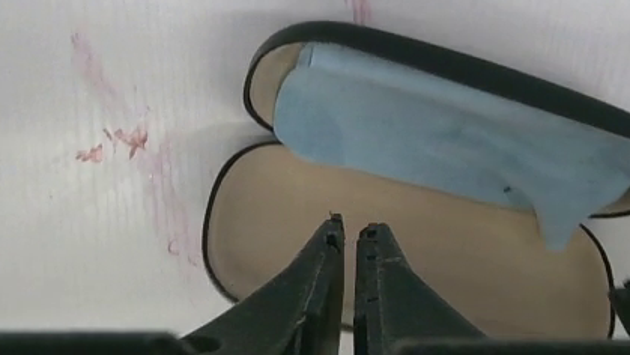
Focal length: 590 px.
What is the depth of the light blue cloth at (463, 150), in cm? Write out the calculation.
Actual size ≈ 13.1 cm
Edge pixels: (282, 89), (612, 201)
Size in pixels = √((612 − 282)² + (201 − 89)²) = 348 px
Depth = focal length × actual size / size in pixels = 590 × 13.1 / 348 = 22.2 cm
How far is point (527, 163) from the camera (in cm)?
21.8
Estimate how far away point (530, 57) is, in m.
0.223
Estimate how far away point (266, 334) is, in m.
0.078
